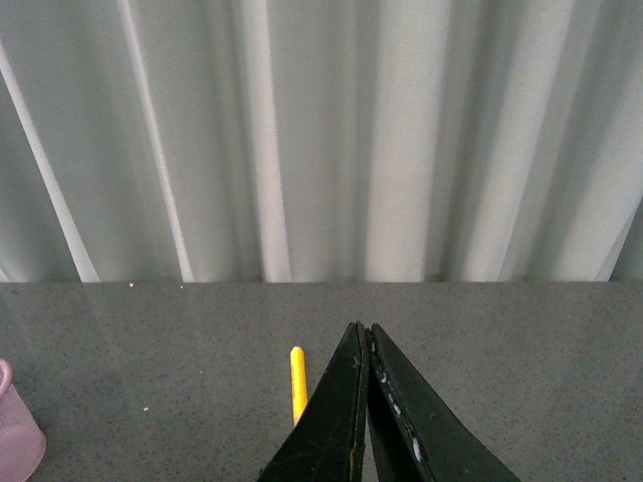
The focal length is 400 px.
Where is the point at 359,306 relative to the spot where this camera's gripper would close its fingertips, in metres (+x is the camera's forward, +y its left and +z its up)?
(0.475, -0.045, -0.065)

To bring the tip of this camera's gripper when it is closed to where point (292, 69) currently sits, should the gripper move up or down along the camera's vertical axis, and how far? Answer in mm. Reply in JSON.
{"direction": "up", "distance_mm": 230}

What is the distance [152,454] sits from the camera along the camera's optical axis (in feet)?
1.25

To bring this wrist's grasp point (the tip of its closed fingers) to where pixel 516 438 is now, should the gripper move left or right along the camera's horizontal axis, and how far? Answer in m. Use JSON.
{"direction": "right", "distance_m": 0.185}

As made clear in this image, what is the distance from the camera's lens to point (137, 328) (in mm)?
538

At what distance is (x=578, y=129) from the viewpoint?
0.55m

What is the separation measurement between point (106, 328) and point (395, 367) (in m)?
0.56

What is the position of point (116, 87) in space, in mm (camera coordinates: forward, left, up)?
(523, 272, 209)

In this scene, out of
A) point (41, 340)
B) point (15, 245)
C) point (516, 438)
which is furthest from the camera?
point (15, 245)

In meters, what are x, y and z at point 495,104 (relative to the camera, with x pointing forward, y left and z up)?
(0.497, -0.217, 0.176)

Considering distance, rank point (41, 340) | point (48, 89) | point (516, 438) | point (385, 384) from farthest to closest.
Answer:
point (41, 340) > point (48, 89) > point (516, 438) > point (385, 384)

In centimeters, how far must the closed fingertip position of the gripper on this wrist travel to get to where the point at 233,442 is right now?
34.8

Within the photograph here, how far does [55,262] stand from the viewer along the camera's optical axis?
2.230 feet

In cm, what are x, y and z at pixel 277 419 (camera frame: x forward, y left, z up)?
(41.1, 4.6, -17.9)

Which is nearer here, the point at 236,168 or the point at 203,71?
the point at 203,71

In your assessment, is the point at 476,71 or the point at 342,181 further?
the point at 342,181

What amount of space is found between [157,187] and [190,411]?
31.7 cm

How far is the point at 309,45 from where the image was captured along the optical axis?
1.525ft

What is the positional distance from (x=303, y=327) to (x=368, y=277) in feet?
0.55

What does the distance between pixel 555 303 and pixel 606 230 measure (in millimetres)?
129

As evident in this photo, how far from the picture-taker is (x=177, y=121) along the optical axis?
50.7cm

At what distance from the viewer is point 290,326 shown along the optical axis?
54.0cm

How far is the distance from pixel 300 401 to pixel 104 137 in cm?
43.9

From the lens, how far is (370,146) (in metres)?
0.54

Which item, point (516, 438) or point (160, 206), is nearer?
point (516, 438)

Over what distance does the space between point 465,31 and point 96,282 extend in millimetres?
639

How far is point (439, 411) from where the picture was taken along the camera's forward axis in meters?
0.07
